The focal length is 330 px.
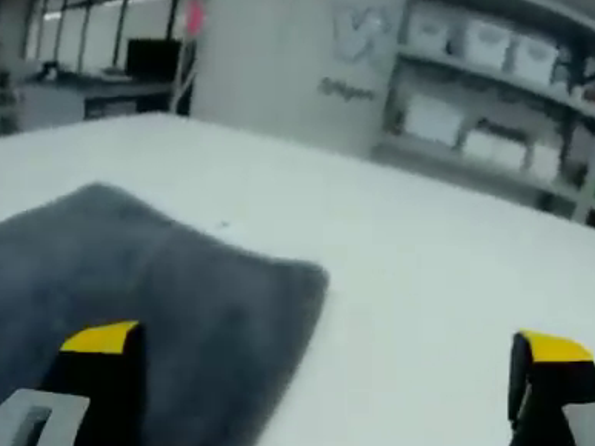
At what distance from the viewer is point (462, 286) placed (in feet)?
1.192

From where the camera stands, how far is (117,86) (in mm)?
2033

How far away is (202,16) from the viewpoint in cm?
253.9

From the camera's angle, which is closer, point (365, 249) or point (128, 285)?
point (128, 285)

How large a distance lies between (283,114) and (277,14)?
87.1cm

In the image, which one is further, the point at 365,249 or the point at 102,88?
the point at 102,88

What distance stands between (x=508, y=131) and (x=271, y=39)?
204.7 centimetres

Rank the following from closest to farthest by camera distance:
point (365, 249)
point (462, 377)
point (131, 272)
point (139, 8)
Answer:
point (462, 377)
point (131, 272)
point (365, 249)
point (139, 8)

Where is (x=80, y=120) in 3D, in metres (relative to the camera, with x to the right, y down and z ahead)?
(-1.550, -0.665, 1.856)

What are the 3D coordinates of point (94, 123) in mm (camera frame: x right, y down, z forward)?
(-627, -281, 826)

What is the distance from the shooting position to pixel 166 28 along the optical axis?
133.10 inches

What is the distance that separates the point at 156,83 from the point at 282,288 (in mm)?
2698

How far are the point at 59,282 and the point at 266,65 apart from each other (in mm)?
2624

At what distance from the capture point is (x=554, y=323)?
295 mm

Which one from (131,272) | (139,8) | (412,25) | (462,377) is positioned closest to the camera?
(462,377)

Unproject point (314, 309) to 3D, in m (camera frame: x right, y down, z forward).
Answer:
(0.014, 0.078, 0.283)

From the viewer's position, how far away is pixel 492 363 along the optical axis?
24.3 centimetres

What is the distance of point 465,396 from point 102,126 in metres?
1.004

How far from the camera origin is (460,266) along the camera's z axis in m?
0.410

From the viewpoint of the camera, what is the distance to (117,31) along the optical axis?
3625 mm

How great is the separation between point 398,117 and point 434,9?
0.893 meters

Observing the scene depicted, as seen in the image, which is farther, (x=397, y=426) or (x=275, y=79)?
(x=275, y=79)

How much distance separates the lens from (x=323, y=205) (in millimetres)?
541
